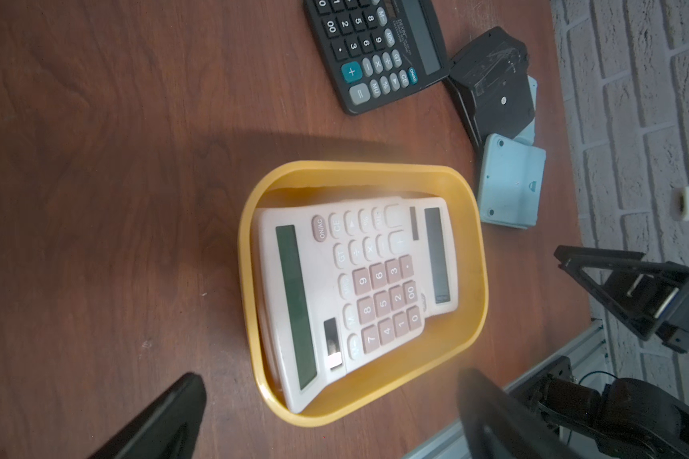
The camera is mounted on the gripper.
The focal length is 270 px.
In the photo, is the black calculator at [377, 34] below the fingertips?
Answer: No.
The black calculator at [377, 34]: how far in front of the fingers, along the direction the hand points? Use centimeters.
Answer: 27.8 centimeters more.
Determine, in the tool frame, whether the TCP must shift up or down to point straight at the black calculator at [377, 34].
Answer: You'd move up.
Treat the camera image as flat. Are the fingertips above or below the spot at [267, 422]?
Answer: The fingertips appear above the spot at [267, 422] in the camera image.
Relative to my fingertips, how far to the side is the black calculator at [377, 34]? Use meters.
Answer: It's 0.047 meters to the right.
